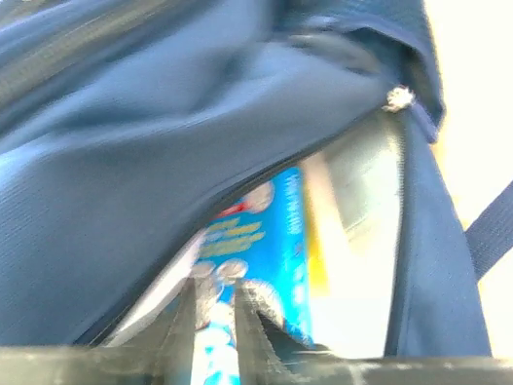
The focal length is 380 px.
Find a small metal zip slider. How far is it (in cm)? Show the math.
Pixel: (400, 97)
Edge pixels: (382, 106), (412, 91)
Span in the image = √((412 - 382)² + (106 - 91)²) = 34 px
Real span ≈ 1.8 cm
Depth = focal length × real span / span in the image = 380 × 1.8 / 34 = 20.1 cm
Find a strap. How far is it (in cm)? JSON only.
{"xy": [494, 234], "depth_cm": 21.8}
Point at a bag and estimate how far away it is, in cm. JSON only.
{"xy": [91, 129], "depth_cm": 12.3}
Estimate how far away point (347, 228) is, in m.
0.24
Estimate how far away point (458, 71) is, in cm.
25.4
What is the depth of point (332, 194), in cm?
25.4
